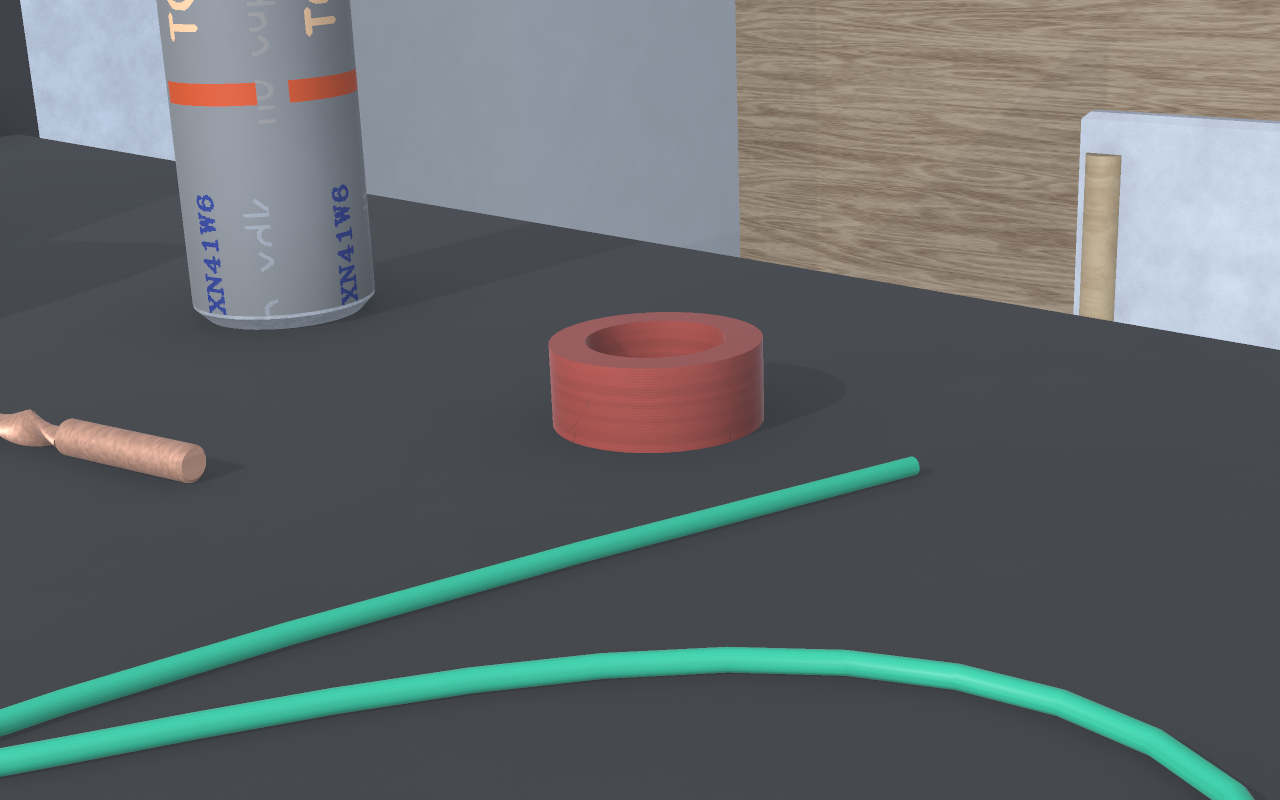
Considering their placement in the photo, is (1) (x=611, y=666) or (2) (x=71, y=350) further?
(2) (x=71, y=350)

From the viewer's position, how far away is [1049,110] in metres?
3.442

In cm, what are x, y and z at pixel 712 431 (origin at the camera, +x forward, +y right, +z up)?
(36.1, 1.6, -0.7)

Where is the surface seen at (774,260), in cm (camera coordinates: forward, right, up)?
(402.9, 32.5, 33.8)

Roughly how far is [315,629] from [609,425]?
0.339ft

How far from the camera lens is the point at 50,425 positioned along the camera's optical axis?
0.373m

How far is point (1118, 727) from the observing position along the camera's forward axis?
0.231 meters

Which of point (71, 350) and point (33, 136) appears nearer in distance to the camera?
point (71, 350)

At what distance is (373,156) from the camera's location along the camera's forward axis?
10.392 ft

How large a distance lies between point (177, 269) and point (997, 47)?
3.143m

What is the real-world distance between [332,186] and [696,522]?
20.2 centimetres

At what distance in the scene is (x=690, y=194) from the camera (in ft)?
10.382

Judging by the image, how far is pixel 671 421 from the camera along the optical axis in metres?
0.357

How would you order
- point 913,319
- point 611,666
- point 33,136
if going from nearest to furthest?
point 611,666 → point 913,319 → point 33,136

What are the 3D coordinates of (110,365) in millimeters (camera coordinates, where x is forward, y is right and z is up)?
(444, -141, 9)

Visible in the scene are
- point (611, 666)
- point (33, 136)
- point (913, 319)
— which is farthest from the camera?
point (33, 136)

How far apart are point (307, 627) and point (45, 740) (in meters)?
0.048

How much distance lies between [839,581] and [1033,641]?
3.8cm

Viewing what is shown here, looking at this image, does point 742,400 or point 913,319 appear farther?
point 913,319

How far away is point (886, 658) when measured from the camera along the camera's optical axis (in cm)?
25.2

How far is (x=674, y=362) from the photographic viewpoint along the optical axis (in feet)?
1.172

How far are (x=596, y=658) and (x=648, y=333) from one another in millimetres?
148

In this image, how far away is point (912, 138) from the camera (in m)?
3.682
